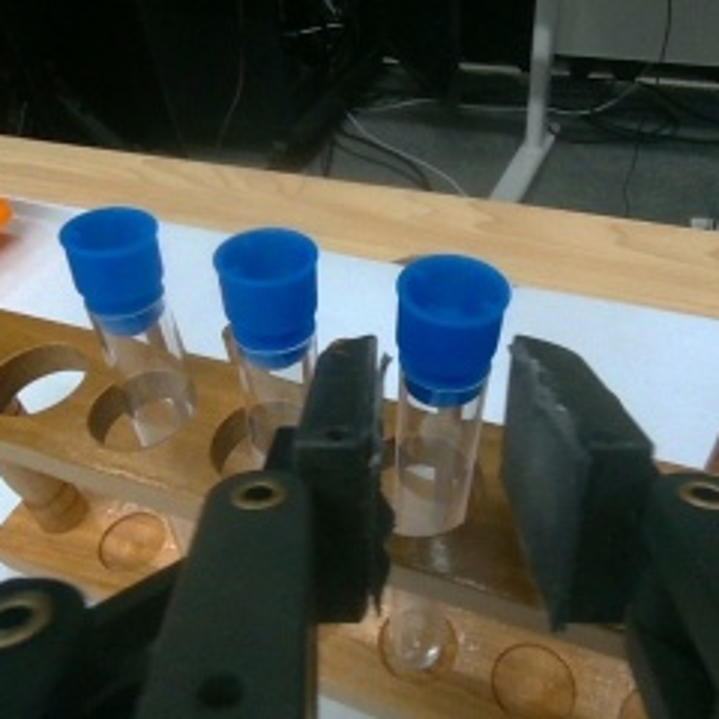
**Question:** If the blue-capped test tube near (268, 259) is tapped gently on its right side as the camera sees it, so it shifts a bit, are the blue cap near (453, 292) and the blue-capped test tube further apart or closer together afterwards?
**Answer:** further apart

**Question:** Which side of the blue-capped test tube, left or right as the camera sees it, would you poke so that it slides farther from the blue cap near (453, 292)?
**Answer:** right

